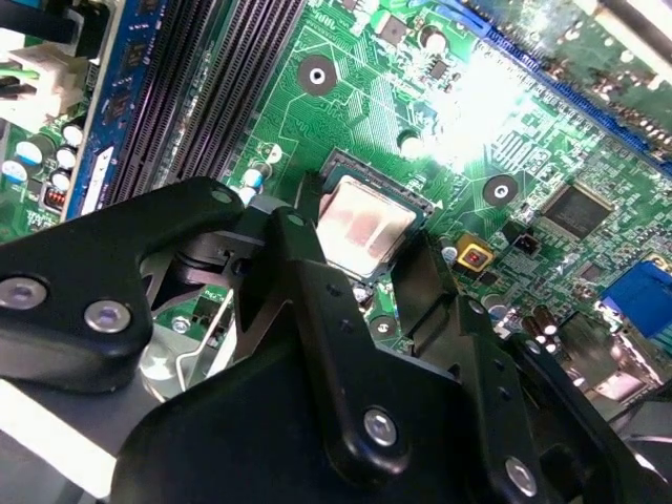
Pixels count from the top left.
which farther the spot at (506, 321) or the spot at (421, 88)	The spot at (506, 321)
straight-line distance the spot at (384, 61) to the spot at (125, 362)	0.108 meters
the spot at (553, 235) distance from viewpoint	0.157 meters
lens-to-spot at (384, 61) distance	0.125 meters
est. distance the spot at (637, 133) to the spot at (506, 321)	0.091 meters
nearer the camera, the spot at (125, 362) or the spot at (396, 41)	The spot at (125, 362)
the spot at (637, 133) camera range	0.116 meters
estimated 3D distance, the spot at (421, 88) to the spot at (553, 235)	0.077 meters
